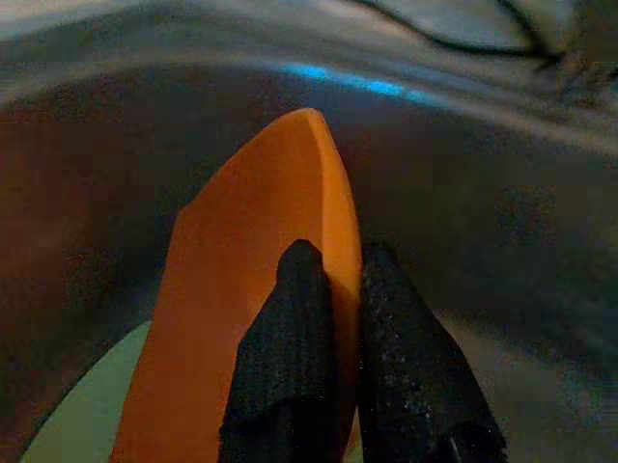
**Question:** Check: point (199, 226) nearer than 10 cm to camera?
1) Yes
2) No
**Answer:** 2

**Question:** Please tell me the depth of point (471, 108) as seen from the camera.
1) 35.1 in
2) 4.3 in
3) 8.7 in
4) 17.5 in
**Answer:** 3

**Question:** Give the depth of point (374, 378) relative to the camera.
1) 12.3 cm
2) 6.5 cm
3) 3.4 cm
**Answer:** 2

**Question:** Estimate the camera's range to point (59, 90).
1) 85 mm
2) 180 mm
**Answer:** 2

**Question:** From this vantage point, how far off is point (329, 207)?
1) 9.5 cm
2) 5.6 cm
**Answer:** 1

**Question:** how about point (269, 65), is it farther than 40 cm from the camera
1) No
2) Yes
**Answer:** 1

